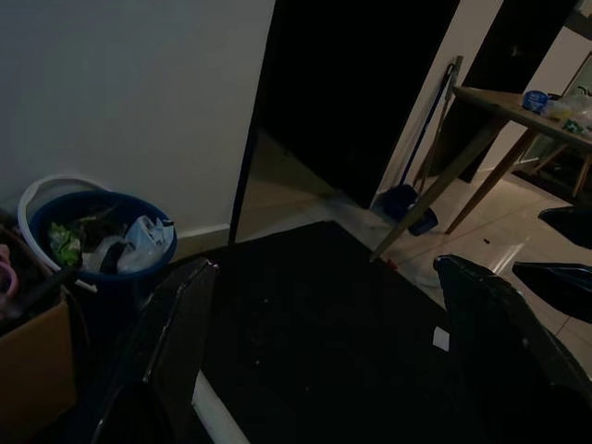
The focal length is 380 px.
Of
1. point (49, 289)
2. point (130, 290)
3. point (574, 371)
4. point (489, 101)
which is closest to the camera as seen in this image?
point (574, 371)

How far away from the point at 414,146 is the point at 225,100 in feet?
3.612

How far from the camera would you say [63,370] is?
0.705m

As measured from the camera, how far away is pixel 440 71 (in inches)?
62.75

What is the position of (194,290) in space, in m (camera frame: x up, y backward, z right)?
(-0.017, -0.091, -0.025)

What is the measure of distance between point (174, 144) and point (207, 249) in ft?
1.391

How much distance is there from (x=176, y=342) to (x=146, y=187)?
3.357ft

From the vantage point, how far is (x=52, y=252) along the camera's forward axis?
745mm

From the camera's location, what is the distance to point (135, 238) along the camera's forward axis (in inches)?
34.96

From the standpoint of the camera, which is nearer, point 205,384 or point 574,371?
point 574,371

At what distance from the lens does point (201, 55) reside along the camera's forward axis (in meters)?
0.902

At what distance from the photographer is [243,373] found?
0.962 m

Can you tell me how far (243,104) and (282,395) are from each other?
30.89 inches

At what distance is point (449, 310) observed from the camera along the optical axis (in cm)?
10.8

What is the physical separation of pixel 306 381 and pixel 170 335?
39.37 inches

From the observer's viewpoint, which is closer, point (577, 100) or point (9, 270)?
point (9, 270)

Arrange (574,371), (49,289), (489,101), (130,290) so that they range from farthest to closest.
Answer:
(489,101) > (130,290) > (49,289) > (574,371)

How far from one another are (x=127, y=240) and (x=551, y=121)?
4.020 ft

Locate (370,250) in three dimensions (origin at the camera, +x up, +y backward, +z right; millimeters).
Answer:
(-122, -1569, 296)

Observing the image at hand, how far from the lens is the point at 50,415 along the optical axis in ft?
2.465

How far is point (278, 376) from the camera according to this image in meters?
0.980

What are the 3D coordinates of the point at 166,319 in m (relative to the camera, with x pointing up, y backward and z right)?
(-0.020, -0.076, -0.027)

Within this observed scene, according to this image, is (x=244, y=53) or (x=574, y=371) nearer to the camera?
(x=574, y=371)
